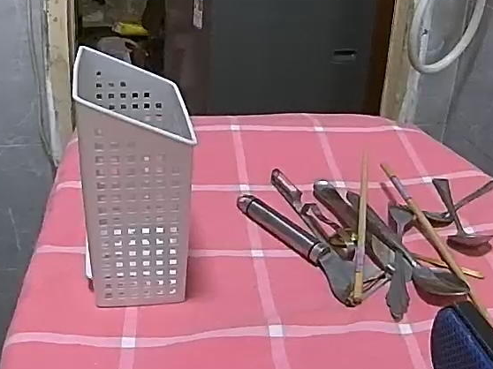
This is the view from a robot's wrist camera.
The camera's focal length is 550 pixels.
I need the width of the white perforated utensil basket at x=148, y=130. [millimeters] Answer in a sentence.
I'd estimate 71 mm.
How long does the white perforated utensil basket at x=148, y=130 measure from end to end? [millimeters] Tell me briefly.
Roughly 187 mm at its longest.
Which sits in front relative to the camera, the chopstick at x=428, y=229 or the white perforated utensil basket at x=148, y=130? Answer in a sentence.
The nearer one is the white perforated utensil basket.
